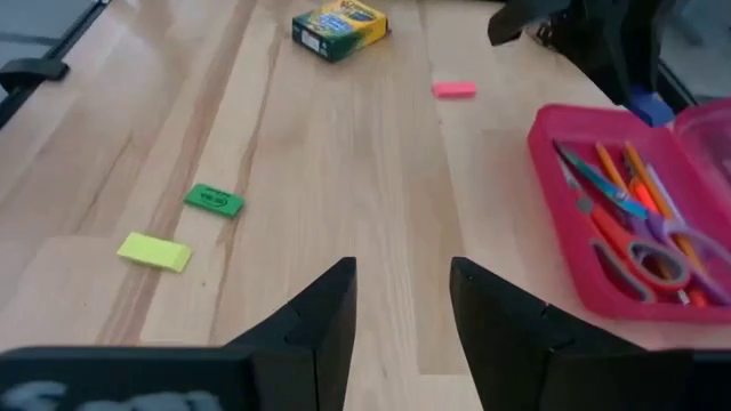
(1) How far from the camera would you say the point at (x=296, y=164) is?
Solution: 345 millimetres.
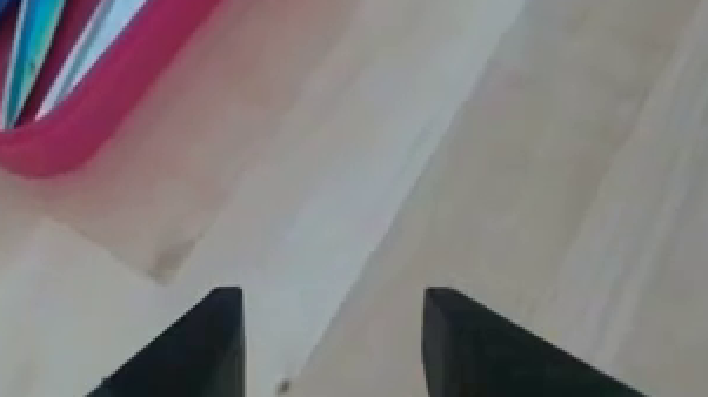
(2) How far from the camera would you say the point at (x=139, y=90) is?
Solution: 231 millimetres.
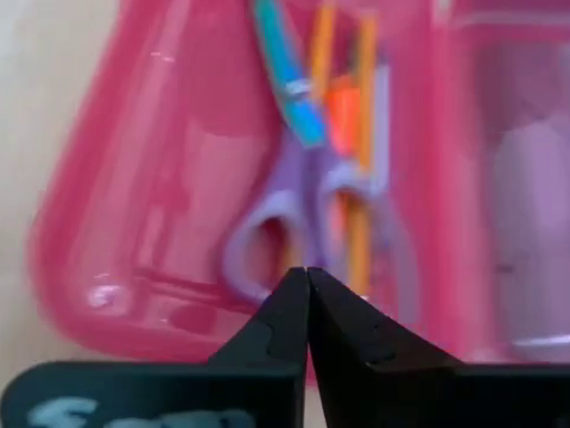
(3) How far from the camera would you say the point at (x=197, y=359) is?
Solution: 129 millimetres.
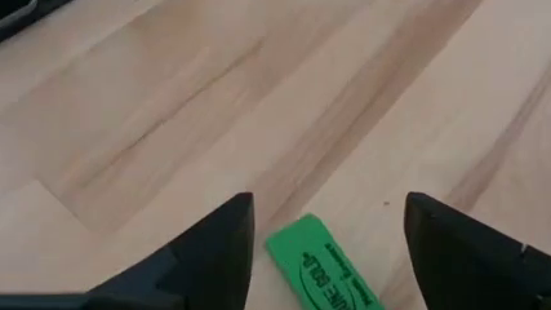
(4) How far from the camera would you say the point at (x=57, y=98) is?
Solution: 191 millimetres.
